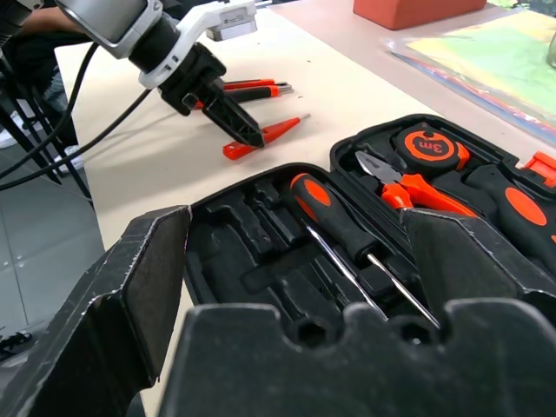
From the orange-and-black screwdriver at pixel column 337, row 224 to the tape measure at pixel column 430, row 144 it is 13 cm.
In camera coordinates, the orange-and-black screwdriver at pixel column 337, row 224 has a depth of 25 cm.
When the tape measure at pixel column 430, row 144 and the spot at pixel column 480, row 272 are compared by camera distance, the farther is the tape measure at pixel column 430, row 144.
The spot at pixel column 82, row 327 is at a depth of 5 cm.
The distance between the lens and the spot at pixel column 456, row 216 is 8 cm.
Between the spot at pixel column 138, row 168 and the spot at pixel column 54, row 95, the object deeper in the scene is the spot at pixel column 54, row 95.
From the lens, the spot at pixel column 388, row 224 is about 25 cm away.
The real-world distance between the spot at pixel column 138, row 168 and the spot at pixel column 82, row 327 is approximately 30 cm.
